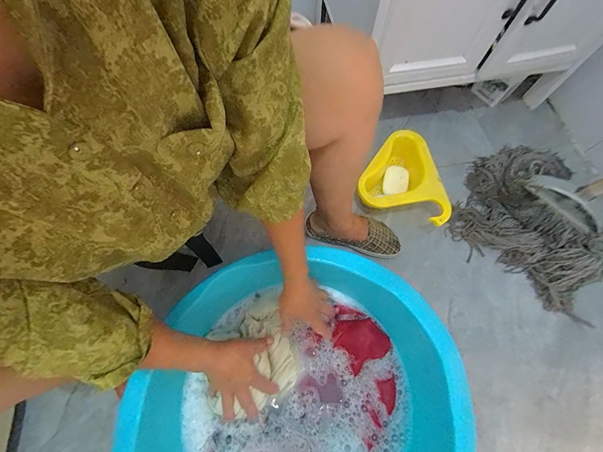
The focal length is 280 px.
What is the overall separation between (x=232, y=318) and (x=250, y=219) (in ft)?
0.815

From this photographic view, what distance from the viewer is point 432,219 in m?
0.627

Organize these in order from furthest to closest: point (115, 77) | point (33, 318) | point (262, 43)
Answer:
point (33, 318)
point (262, 43)
point (115, 77)

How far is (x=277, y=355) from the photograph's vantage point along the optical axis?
0.507 meters

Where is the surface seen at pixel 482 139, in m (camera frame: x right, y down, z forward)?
(0.509, -0.245, 0.802)

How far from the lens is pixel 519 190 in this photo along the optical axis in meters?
0.667

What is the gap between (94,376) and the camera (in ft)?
0.964

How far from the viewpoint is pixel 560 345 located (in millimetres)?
616

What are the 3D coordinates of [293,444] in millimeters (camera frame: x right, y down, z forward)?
(-13, 365, 475)

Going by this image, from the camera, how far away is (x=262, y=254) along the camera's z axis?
1.569 feet

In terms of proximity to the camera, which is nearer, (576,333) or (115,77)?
(115,77)

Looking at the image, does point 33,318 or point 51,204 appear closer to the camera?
point 51,204

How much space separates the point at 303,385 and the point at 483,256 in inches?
20.36

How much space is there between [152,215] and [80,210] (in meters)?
0.058

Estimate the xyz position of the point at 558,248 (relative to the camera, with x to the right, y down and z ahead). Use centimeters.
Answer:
(58.1, 5.2, 64.4)

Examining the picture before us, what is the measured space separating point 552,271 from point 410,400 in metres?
0.456

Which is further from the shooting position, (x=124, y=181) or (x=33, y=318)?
(x=33, y=318)

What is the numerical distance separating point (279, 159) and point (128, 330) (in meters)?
0.246

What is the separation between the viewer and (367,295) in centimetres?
49.2

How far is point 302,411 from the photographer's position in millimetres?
492

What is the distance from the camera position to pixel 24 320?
233mm

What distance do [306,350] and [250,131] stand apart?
0.418 meters

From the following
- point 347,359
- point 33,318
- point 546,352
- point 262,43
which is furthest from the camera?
point 546,352
